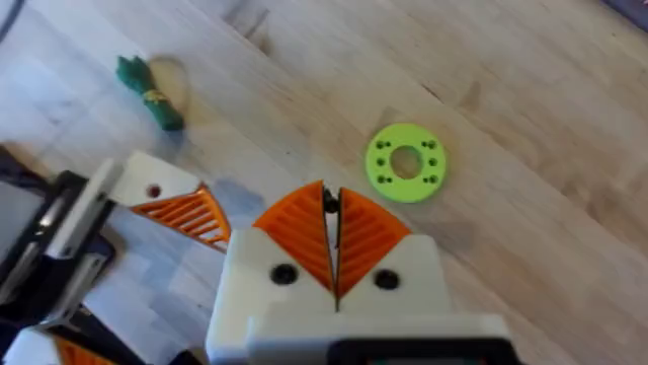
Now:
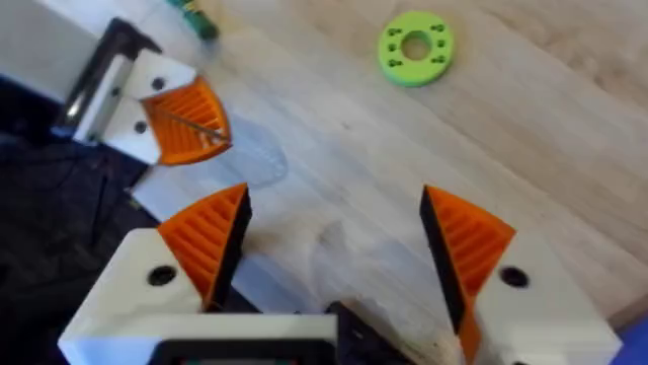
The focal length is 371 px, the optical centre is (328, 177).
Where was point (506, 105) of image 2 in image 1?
[498, 231]
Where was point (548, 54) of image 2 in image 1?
[541, 178]
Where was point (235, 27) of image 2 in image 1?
[205, 119]
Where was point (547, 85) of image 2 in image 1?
[540, 211]
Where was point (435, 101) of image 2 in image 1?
[424, 221]
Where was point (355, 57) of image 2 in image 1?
[339, 164]
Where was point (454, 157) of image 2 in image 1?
[442, 285]
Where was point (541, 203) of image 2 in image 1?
[531, 340]
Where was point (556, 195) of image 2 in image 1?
[547, 332]
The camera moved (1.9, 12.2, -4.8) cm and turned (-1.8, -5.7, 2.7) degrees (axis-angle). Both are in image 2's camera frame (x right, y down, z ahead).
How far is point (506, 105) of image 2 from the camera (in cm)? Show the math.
Same point in image 1: (498, 231)
Lens distortion: small
Without the rotation = (498, 231) rotated by (1.8, 5.7, -2.7) degrees = (546, 212)
Shift in y = 212 − 105 = 107 px
Pixels from centre = 212 − 177 = 35 px
Depth = (focal length × move down − pixels from centre × move ahead) ÷ shift = (371 × 12.2 − 35 × (-4.8)) ÷ 107 = (4526.2 − (-168)) ÷ 107 = 4694.2 ÷ 107 = 43.9 cm
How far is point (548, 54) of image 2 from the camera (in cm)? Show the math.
Same point in image 1: (541, 178)
Lens distortion: small
Without the rotation = (541, 178) rotated by (1.8, 5.7, -2.7) degrees = (593, 154)
Shift in y = 154 − 54 = 100 px
Pixels from centre = 154 − 177 = -23 px
Depth = (focal length × move down − pixels from centre × move ahead) ÷ shift = (371 × 12.2 − (-23) × (-4.8)) ÷ 100 = (4526.2 − 110.4) ÷ 100 = 4415.8 ÷ 100 = 44.2 cm
